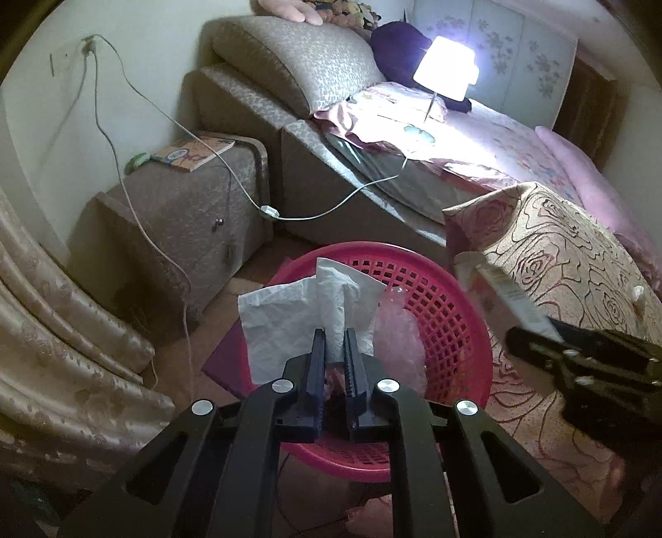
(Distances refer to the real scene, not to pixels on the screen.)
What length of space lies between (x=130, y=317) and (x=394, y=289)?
93.2cm

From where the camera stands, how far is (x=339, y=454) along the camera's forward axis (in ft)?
0.550

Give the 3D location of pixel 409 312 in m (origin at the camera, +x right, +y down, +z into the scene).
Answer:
(0.082, 0.038, 0.256)

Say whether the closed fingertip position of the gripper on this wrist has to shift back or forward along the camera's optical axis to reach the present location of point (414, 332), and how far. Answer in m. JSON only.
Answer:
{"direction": "forward", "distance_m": 0.109}

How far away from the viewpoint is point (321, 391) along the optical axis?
0.252ft

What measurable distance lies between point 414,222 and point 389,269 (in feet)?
1.660

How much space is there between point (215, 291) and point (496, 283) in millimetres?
801

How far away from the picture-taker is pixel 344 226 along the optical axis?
32.21 inches

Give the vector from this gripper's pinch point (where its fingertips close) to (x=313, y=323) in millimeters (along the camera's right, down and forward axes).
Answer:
(-9, -10, 2)

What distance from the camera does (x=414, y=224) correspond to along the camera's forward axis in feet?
2.289

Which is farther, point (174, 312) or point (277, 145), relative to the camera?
point (174, 312)

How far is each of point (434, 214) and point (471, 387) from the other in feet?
1.979

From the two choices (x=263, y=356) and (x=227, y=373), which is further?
(x=227, y=373)

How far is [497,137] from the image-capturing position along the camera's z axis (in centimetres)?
89.7

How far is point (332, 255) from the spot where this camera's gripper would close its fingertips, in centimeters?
12.2

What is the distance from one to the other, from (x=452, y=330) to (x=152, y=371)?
0.827 m

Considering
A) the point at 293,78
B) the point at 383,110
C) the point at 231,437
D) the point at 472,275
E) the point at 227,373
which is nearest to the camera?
the point at 231,437

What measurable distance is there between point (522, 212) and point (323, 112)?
2.168 feet

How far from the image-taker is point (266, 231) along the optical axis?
0.903 m

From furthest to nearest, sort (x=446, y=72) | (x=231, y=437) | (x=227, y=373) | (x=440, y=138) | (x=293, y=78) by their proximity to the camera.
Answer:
1. (x=440, y=138)
2. (x=293, y=78)
3. (x=446, y=72)
4. (x=227, y=373)
5. (x=231, y=437)

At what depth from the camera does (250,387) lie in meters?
0.158

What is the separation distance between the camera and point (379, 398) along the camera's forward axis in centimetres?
7.2

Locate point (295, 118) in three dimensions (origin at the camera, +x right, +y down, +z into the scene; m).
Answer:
(-0.109, -0.492, 0.685)

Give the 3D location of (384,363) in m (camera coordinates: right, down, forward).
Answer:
(0.052, 0.085, 0.235)

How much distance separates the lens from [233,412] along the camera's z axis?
7.0 centimetres

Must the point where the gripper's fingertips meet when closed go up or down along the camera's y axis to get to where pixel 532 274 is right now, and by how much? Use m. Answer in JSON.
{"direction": "up", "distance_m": 0.036}

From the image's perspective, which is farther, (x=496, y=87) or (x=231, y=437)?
(x=496, y=87)
